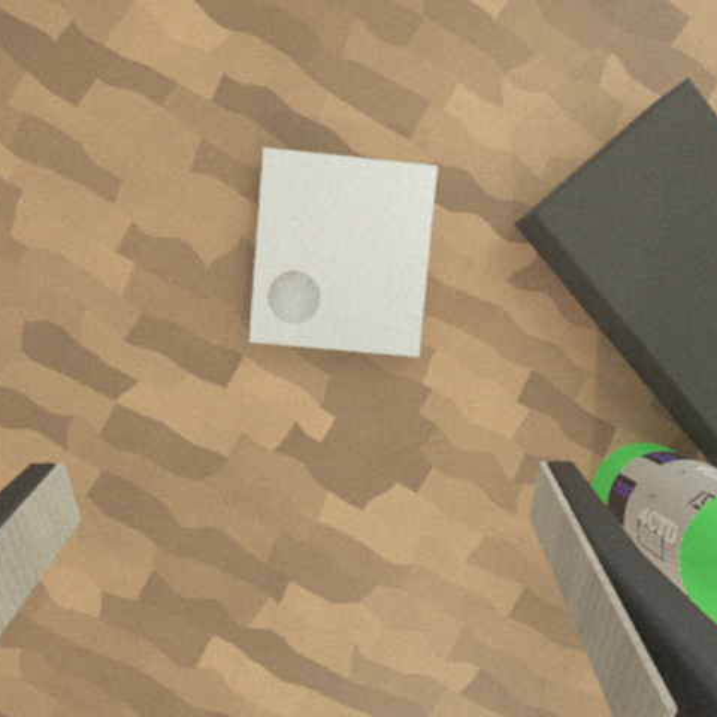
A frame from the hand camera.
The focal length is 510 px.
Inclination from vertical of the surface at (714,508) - 0 deg
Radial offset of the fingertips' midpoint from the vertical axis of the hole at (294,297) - 42 mm
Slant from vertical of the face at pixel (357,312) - 90 deg
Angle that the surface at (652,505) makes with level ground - 90 deg
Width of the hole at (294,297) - 22 mm
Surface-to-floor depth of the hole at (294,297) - 10 mm
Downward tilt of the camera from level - 86 deg
